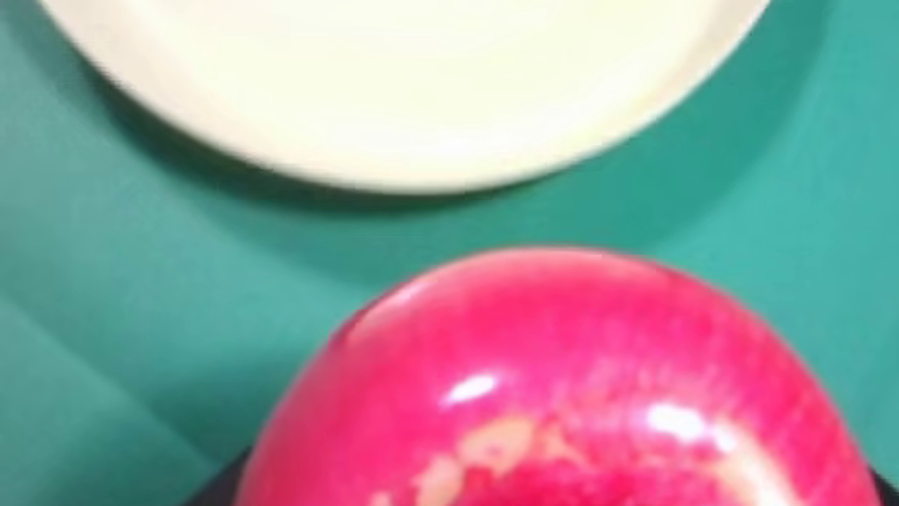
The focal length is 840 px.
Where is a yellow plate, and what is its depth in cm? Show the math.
Position in the image: (308, 94)
Endpoints: (65, 33), (746, 33)
Size in pixels = 746 − 65 = 681 px
Physical size ≈ 15.9 cm
Depth = focal length × physical size ÷ size in pixels = 840 × 15.9 ÷ 681 = 19.6 cm
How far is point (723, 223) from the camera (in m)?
0.216
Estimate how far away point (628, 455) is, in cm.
7.5
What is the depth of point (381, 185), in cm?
20.1
